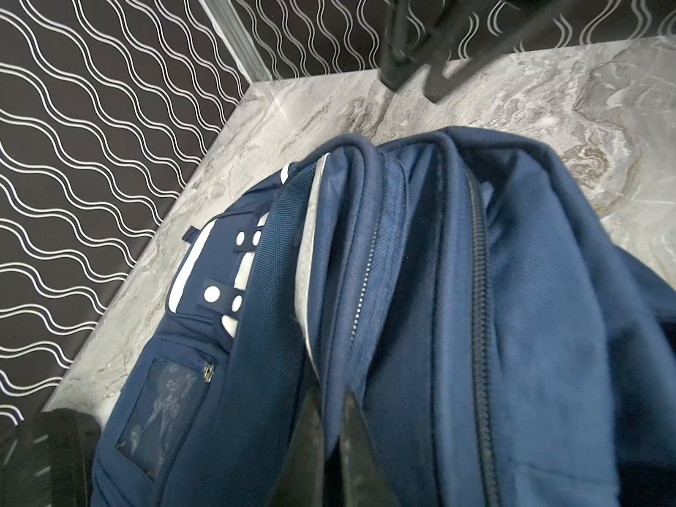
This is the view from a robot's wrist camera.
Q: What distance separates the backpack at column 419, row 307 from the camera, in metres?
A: Approximately 0.10 m
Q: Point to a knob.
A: No knob visible
